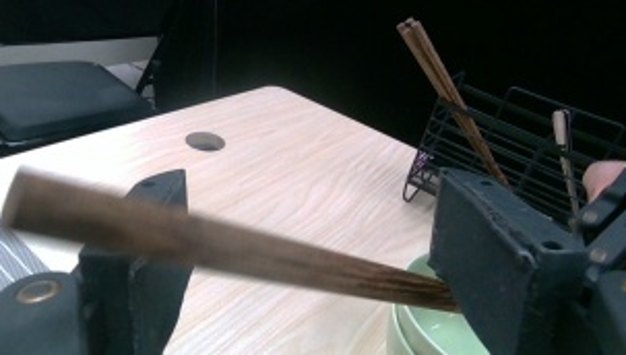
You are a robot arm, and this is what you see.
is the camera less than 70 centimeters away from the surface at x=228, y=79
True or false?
false
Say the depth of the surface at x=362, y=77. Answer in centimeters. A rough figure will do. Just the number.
127
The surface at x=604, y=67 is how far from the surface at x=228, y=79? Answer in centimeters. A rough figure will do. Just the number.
118
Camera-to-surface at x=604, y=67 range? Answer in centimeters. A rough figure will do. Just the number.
89
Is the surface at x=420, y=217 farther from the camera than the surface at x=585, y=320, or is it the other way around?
surface at x=420, y=217
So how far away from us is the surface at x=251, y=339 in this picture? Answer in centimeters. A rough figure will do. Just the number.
32
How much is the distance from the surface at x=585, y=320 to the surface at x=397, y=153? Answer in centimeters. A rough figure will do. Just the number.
59
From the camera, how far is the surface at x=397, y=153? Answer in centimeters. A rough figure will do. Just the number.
65
